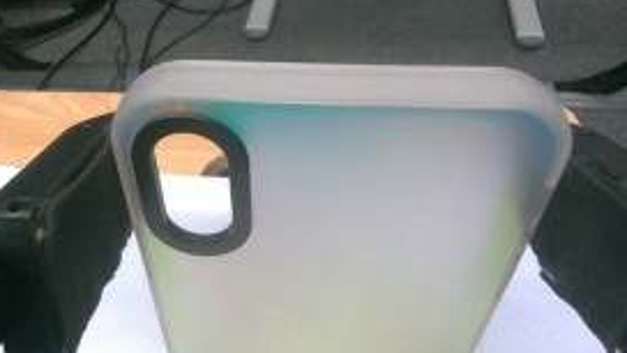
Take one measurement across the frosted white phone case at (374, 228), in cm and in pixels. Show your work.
Physical size ≈ 6.4 cm
Edge pixels: (137, 228), (533, 228)
Apparent size = 533 − 137 = 396 px
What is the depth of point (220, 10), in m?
1.572
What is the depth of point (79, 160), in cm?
7.7
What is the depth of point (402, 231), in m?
0.081
